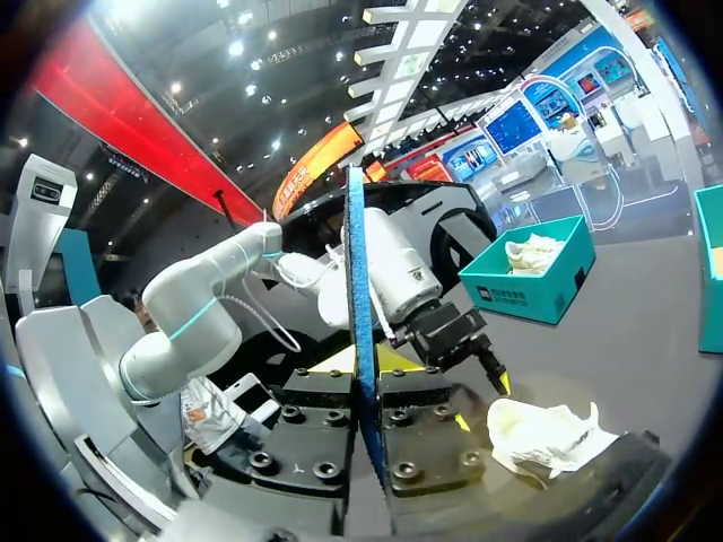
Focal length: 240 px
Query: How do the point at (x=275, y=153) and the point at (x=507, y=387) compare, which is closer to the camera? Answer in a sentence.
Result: The point at (x=507, y=387) is closest.
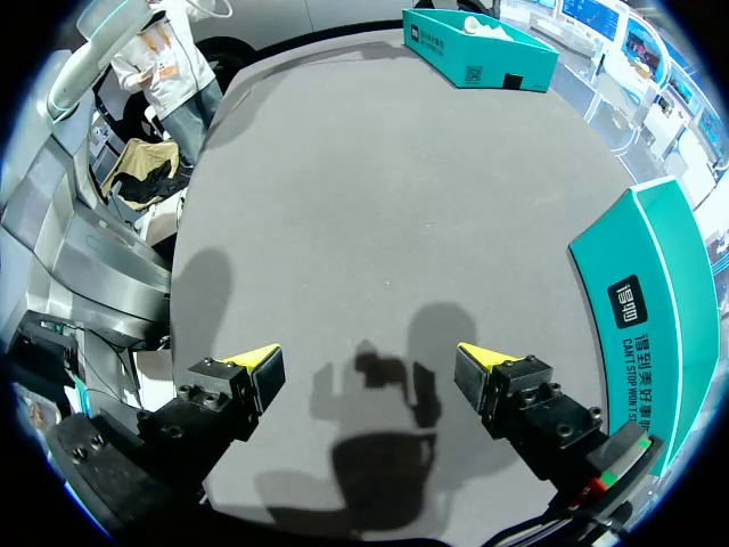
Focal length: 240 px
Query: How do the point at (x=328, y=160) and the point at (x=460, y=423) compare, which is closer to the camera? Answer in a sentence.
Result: The point at (x=460, y=423) is closest.
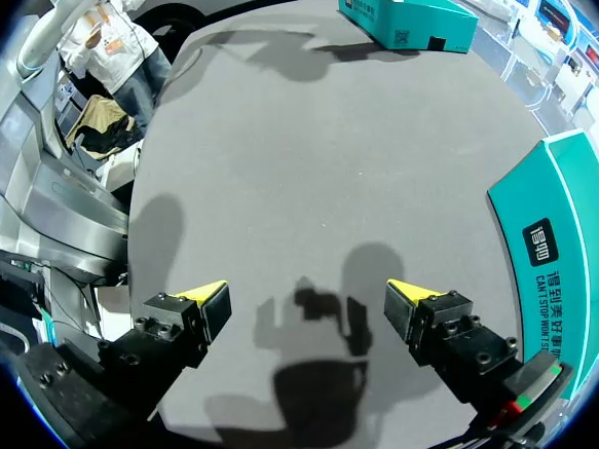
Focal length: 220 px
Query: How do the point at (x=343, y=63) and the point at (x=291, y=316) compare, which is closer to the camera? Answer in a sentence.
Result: The point at (x=291, y=316) is closest.
